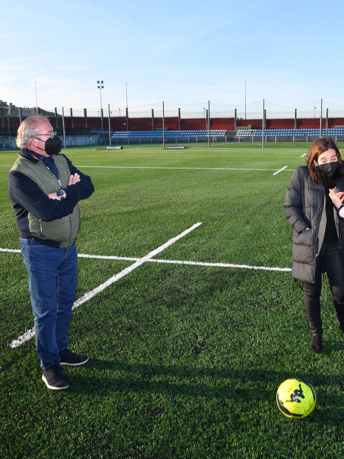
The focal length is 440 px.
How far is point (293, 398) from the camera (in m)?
3.13
